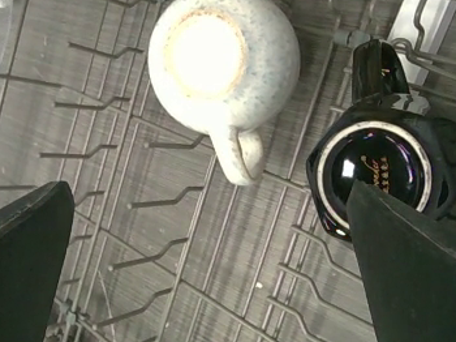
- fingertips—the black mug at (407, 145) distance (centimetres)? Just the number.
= 9.2
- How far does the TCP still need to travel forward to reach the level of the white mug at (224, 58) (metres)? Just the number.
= 0.138
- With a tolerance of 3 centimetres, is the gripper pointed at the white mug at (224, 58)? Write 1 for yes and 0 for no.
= 0
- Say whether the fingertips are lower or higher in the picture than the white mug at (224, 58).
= lower
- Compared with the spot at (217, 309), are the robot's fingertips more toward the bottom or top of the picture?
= top
